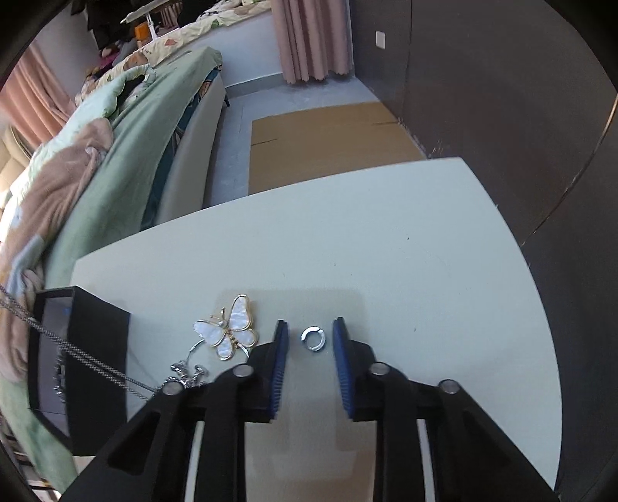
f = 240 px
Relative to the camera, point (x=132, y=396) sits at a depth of 12.1 centimeters.
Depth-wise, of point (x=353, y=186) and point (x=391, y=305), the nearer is point (x=391, y=305).
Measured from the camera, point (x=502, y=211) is 46.2 centimeters away.
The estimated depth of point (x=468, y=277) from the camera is 12.8 centimeters.
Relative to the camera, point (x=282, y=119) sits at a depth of 101.8 centimeters.
